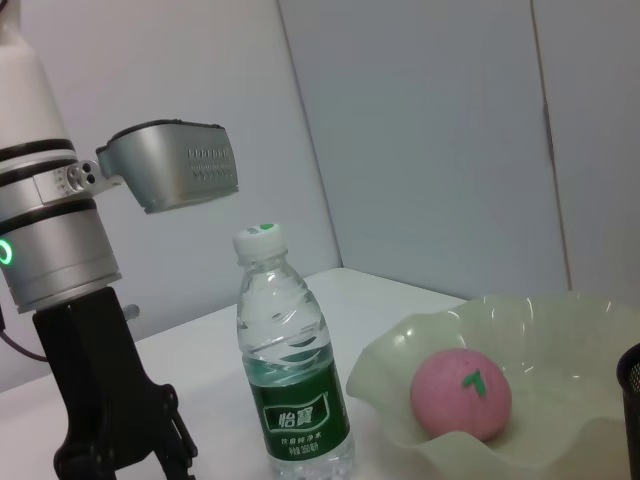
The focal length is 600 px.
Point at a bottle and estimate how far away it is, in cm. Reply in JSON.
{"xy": [283, 332], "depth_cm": 38.5}
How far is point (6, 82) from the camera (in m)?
0.309
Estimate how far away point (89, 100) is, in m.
0.762
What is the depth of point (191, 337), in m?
0.743
